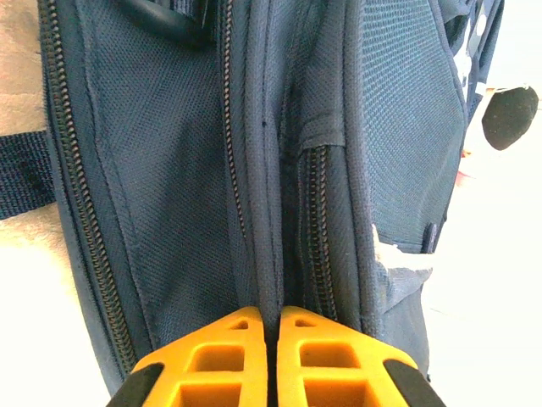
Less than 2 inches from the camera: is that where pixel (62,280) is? no
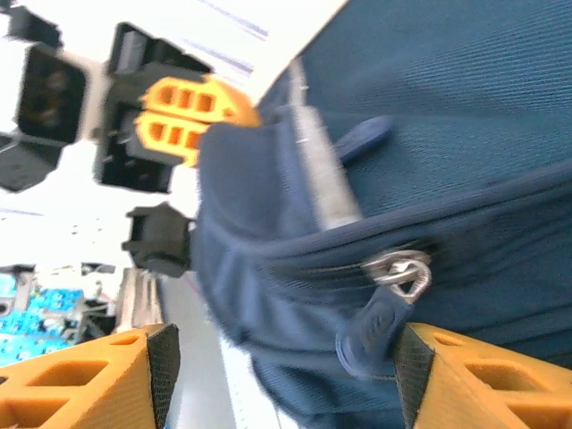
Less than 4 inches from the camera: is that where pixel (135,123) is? no
